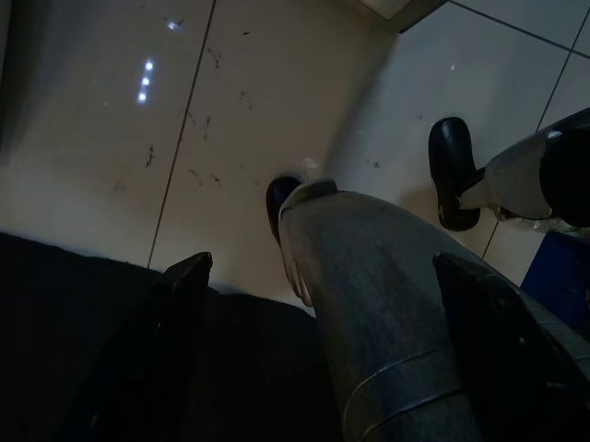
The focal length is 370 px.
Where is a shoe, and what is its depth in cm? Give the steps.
Pixel: (454, 172)
Edge pixels: (446, 119), (467, 228)
Span in pixels = sqrt((467 - 446)**2 + (228 - 119)**2) = 111 px
Physical span ~ 19.0 cm
Depth = focal length * physical span / span in pixels = 370 * 19.0 / 111 = 63.3 cm
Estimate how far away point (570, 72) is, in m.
0.605
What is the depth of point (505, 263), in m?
0.676
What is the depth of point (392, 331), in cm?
11.7
